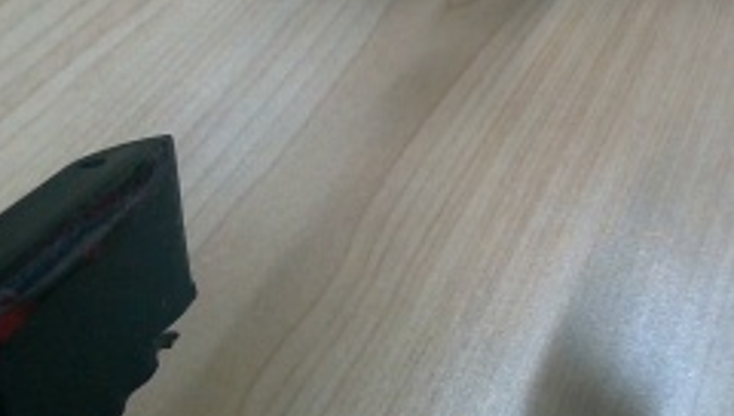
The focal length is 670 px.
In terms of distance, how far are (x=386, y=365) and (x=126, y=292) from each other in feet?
0.172

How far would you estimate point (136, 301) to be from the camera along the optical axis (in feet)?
0.254

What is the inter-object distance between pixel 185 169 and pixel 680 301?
0.098 meters

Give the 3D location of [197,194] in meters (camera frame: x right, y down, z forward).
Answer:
(-0.031, -0.003, 0.126)

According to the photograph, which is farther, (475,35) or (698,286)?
(475,35)

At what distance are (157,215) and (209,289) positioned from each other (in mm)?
40

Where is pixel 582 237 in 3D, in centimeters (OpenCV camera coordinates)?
(4.3, 0.6, 12.9)

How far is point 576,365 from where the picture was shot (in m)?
0.118

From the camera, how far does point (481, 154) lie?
0.443 feet

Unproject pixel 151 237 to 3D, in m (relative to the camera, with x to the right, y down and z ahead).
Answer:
(-0.024, 0.003, 0.080)

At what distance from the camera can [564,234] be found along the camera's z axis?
0.422 ft

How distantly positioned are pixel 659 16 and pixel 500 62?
0.155ft

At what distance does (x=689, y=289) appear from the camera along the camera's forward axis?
126mm

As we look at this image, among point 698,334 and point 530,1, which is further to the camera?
point 530,1

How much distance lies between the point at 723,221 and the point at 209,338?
0.104 m

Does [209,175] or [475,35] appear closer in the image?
[209,175]

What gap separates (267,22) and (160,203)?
0.074 meters

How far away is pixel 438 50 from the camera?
146 mm

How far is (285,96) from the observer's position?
137 millimetres

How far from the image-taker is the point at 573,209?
0.431 feet

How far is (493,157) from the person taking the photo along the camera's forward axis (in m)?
0.135
